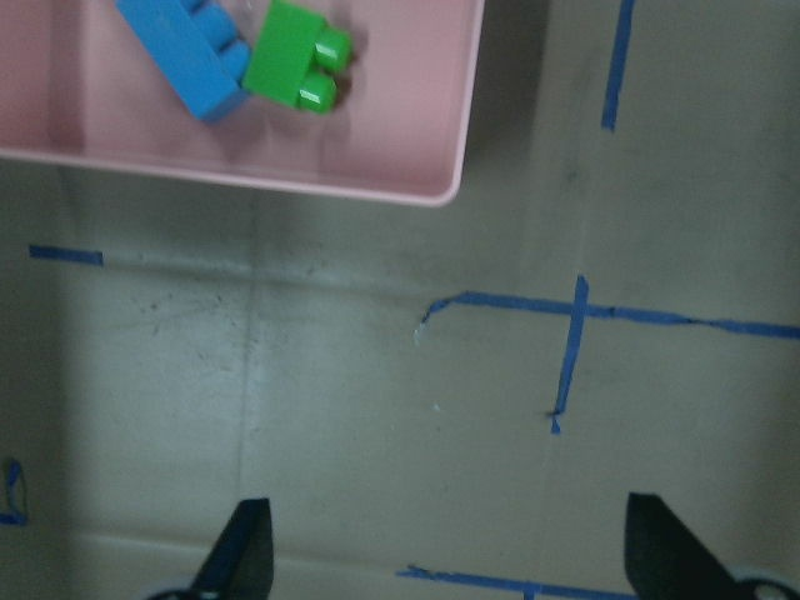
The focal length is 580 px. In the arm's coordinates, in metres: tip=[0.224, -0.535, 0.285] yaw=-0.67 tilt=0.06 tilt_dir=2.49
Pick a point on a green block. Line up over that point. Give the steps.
Green block: at (298, 53)
Going straight down, the gripper lands at: (439, 331)
Gap right in the image ≈ -0.092 m
Gap up in the image ≈ 0.199 m
Image right, in the arm's axes = (cos(yaw), sin(yaw)) = (cos(-0.67), sin(-0.67)) = (0.784, -0.621)
Image up, in the arm's axes = (-sin(yaw), cos(yaw)) = (0.621, 0.784)
Move = gap right · image right + gap up · image up = -0.092 · (0.784, -0.621) + 0.199 · (0.621, 0.784) = (0.051, 0.213) m
New position = tip + move = (0.224, -0.535) + (0.051, 0.213) = (0.275, -0.322) m
Distance to move = √(0.051² + 0.213²) = 0.219 m
Lined up to begin with (within 0.02 m)? 0.219 ≥ 0.02, so no
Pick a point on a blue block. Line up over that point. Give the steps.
Blue block: at (190, 36)
Going straight down, the gripper lands at: (439, 331)
Gap right in the image ≈ -0.165 m
Gap up in the image ≈ 0.211 m
Image right, in the arm's axes = (cos(yaw), sin(yaw)) = (cos(-0.67), sin(-0.67)) = (0.784, -0.621)
Image up, in the arm's axes = (-sin(yaw), cos(yaw)) = (0.621, 0.784)
Move = gap right · image right + gap up · image up = -0.165 · (0.784, -0.621) + 0.211 · (0.621, 0.784) = (0.002, 0.268) m
New position = tip + move = (0.224, -0.535) + (0.002, 0.268) = (0.226, -0.267) m
Distance to move = √(0.002² + 0.268²) = 0.268 m
Lined up to begin with (within 0.02 m)? 0.268 ≥ 0.02, so no
